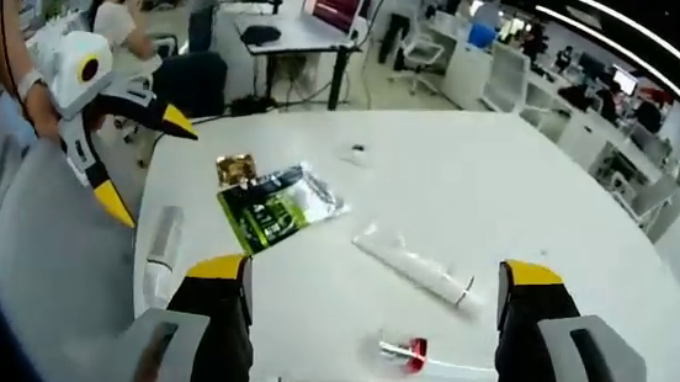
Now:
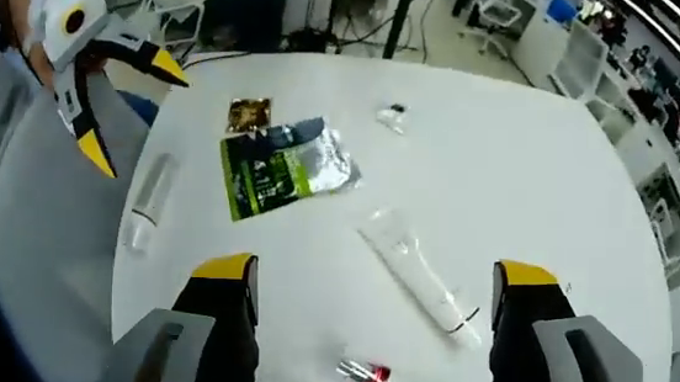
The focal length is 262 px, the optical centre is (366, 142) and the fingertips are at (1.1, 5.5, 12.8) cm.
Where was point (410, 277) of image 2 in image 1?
[408, 268]
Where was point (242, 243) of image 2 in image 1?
[260, 273]
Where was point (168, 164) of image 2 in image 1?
[177, 215]
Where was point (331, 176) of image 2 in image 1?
[322, 208]
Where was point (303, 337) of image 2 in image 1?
[338, 334]
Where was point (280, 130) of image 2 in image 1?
[267, 178]
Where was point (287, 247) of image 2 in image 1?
[301, 267]
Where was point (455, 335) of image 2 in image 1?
[461, 305]
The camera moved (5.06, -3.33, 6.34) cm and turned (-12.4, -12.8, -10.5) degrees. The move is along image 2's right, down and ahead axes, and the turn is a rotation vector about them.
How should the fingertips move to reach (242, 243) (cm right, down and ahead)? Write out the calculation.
In image 1: (260, 273)
Lens distortion: large, but it mostly cancels out here
Corrected for the turn = (260, 273) rotated by (12.4, 12.8, 10.5) degrees = (314, 189)
Disparity in x = 314 − 242 = 72 px
Pixels from centre = 314 − 366 = -52 px
Depth = (focal length × move right − pixels from centre × move ahead) / disparity = (262 × 5.06 − (-52) × 6.34) / 72 = (1325.72 − (-329.68)) / 72 = 1655.4 / 72 = 23.0 cm
Right of the camera ≈ -12.6 cm
Down from the camera ≈ 10.3 cm
Offset = (right, down, depth) − fingertips = (-12.6, 10.3, 23.0) − (1.1, 5.5, 12.8) = (-13.7, 4.8, 10.2) cm
Is that point where the fingertips would close? no
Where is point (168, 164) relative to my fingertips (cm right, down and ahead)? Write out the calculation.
In image 1: (177, 215)
Lens distortion: large, but it mostly cancels out here
Corrected for the turn = (177, 215) rotated by (12.4, 12.8, 10.5) degrees = (254, 126)
Disparity in x = 254 − 168 = 86 px
Pixels from centre = 254 − 366 = -112 px
Depth = (focal length × move right − pixels from centre × move ahead) / disparity = (262 × 5.06 − (-112) × 6.34) / 86 = (1325.72 − (-710.08)) / 86 = 2035.8 / 86 = 23.7 cm
Right of the camera ≈ -22.8 cm
Down from the camera ≈ 2.5 cm
Offset = (right, down, depth) − fingertips = (-22.8, 2.5, 23.7) − (1.1, 5.5, 12.8) = (-23.9, -3.0, 10.9) cm
Is that point where the fingertips would close? no
